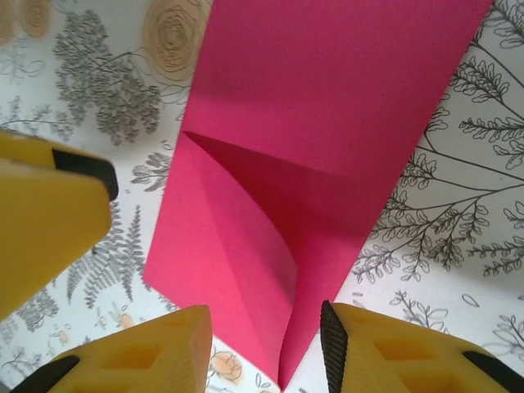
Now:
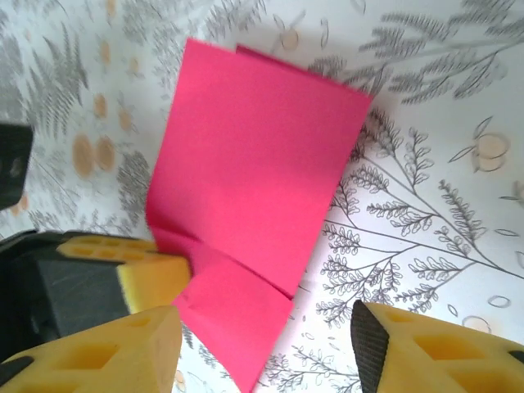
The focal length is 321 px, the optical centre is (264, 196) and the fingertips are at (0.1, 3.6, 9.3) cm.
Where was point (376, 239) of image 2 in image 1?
[462, 170]
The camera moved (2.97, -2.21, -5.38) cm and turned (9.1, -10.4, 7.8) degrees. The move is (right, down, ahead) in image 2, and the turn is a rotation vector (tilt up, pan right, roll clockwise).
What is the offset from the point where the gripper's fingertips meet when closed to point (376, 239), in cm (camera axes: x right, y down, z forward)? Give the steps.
In image 1: (462, 170)
Lens distortion: small
With the camera's turn undone = (462, 170) rotated by (-9.1, 10.4, -7.8) degrees = (549, 186)
Parallax in x = 549 - 376 = 173 px
Pixels from centre = 549 - 264 = 285 px
Depth = (focal length * move right - pixels from centre * move ahead) / parallax = (321 * 2.97 - 285 * (-5.38)) / 173 = (953.37 - (-1533.3)) / 173 = 2486.67 / 173 = 14.4 cm
Right of the camera = (x - centre x) * depth / focal length = (376 - 264) * 14.4 / 321 = 5.0 cm
Down from the camera = (y - centre y) * depth / focal length = (239 - 196) * 14.4 / 321 = 1.9 cm
Offset = (right, down, depth) - fingertips = (5.0, 1.9, 14.4) - (0.1, 3.6, 9.3) = (4.9, -1.7, 5.1) cm
Between the fingers? no
